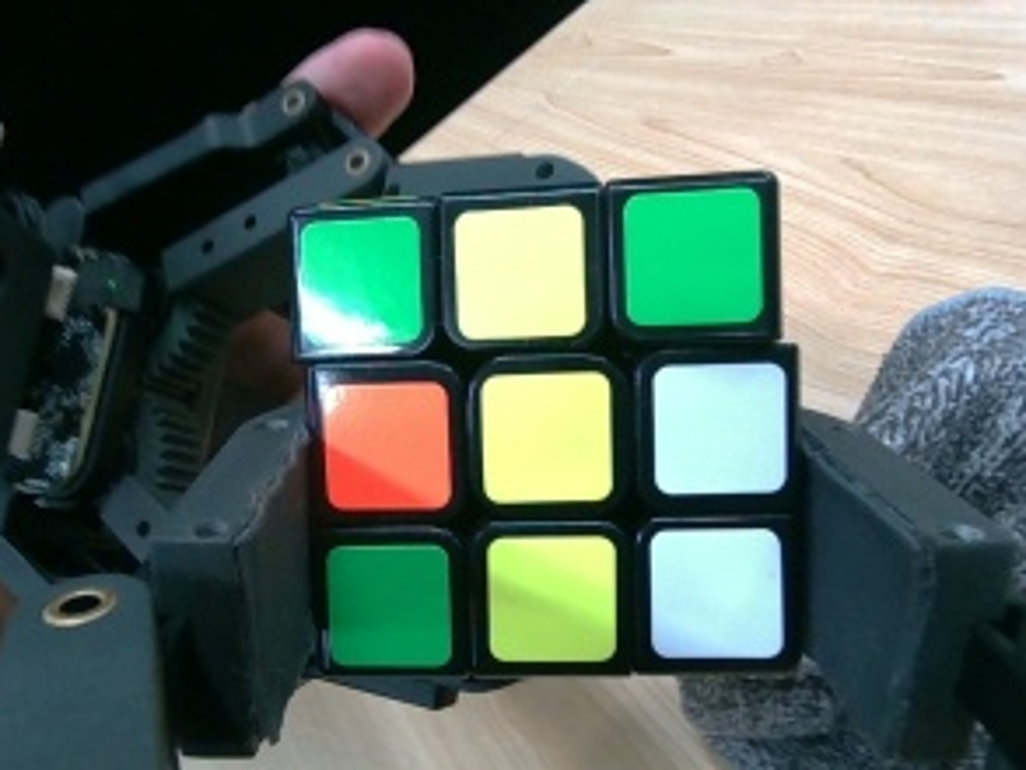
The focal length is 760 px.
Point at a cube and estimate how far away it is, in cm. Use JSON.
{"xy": [548, 425], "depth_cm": 8.6}
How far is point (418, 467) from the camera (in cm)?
8.8
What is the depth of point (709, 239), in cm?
8.5
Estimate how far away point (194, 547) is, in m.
0.066
